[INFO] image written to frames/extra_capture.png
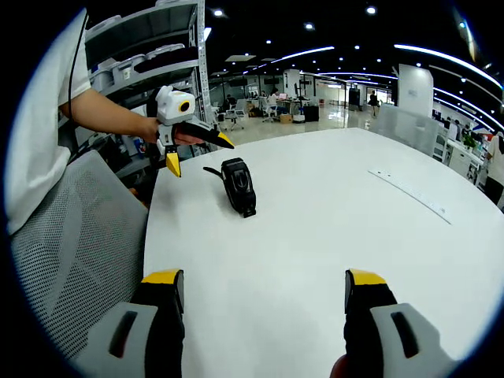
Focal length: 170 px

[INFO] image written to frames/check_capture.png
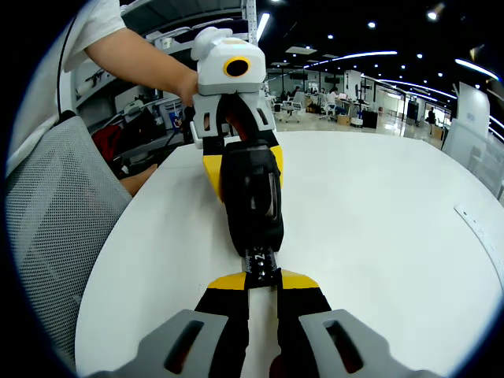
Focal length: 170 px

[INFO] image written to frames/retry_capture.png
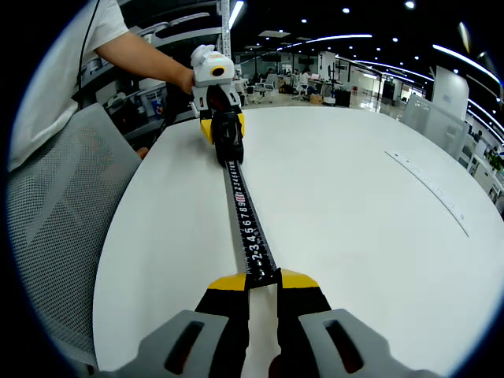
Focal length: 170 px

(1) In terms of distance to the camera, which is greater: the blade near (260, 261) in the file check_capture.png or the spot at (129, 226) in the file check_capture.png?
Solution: The spot at (129, 226) in the file check_capture.png is the farther one.
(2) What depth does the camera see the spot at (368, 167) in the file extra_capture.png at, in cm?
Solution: Its depth is about 43.2 centimeters.
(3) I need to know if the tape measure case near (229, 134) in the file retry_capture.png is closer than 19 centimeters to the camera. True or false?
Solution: false
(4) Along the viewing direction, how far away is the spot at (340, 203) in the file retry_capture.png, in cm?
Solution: Its depth is about 20.1 centimeters.
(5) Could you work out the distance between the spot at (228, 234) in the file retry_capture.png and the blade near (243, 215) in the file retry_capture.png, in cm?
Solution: 2.6 centimeters
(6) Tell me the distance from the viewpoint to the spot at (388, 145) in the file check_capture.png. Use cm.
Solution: Somewhere near 40.0 centimeters.
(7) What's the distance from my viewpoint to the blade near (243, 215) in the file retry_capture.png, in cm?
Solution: Somewhere near 17.3 centimeters.
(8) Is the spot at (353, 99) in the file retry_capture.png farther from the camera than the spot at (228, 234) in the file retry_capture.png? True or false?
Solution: true
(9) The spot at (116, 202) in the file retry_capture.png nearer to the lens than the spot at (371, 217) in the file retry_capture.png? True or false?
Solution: false
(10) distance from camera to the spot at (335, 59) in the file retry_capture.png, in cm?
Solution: Depth: 371.0 centimeters.
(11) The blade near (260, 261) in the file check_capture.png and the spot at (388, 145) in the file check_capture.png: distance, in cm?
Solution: 53.6 centimeters or so.
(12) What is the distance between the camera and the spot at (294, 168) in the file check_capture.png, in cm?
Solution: I'd say 27.9 centimeters.
